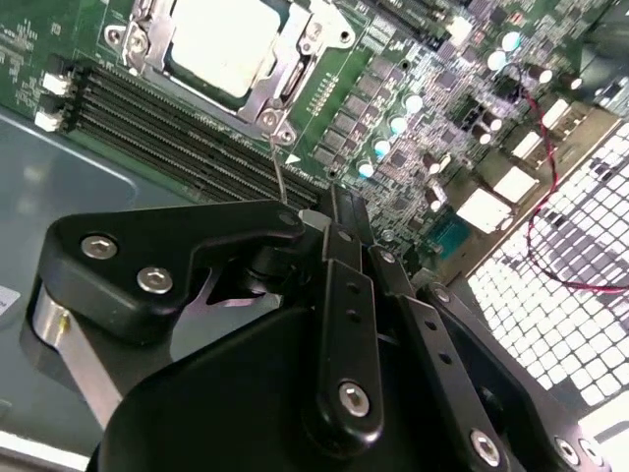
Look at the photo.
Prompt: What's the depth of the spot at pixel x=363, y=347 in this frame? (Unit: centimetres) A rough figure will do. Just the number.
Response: 8

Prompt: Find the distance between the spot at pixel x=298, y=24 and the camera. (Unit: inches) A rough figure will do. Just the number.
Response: 7

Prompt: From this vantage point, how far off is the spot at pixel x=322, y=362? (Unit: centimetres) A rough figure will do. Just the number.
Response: 7

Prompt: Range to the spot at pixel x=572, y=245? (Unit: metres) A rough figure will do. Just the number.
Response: 0.16

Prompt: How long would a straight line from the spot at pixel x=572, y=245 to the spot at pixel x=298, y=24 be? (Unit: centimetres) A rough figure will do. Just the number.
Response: 15

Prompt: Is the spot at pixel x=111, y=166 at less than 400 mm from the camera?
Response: yes

